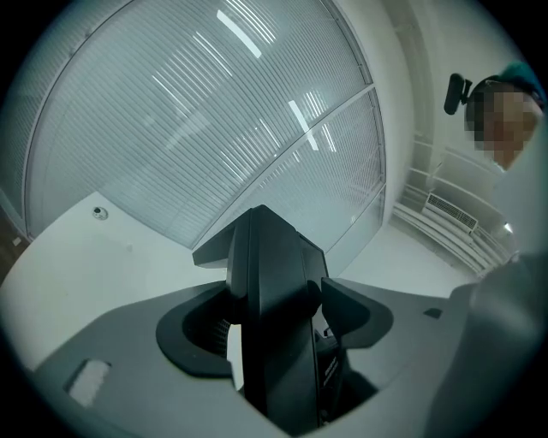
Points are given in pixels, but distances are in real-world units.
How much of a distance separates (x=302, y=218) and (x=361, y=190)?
29.03 inches

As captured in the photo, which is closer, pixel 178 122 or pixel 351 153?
pixel 178 122

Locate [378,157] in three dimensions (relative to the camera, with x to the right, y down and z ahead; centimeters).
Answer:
(106.7, -62.5, 104.1)

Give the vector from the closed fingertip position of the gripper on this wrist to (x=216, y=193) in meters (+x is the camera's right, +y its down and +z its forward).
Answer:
(-0.278, -0.168, 0.451)

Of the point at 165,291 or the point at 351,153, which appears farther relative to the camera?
the point at 351,153

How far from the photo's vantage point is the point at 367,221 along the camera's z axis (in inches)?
60.96

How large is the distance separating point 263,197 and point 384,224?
2632 millimetres

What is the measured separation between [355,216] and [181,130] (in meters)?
1.57

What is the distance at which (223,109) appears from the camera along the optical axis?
39.8 centimetres

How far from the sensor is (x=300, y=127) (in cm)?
57.3

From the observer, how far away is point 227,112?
0.41 meters

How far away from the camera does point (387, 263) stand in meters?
1.77

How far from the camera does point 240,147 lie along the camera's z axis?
1.671 feet

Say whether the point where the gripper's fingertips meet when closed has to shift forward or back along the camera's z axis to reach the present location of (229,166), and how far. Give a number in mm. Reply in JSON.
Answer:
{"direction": "forward", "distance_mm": 421}

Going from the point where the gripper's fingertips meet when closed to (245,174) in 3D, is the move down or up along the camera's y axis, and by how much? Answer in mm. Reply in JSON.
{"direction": "up", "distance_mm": 263}

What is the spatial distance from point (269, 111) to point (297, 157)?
27.4cm

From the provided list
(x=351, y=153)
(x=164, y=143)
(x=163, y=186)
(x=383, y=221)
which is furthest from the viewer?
(x=383, y=221)

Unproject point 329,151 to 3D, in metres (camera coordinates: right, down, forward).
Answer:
(0.343, -0.423, 0.728)

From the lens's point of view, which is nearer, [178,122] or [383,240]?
[178,122]

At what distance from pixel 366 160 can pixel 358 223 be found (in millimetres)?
753

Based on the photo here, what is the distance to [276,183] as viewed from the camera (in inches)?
26.57

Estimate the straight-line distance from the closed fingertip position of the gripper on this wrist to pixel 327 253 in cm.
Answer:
139.5

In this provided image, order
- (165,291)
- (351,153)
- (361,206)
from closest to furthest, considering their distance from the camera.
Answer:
(165,291), (351,153), (361,206)

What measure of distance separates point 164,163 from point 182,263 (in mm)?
420

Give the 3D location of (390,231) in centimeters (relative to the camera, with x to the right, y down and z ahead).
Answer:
(224.8, 25.0, 200.3)

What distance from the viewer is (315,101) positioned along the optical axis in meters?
0.53

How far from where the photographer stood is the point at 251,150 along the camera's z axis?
0.54 metres
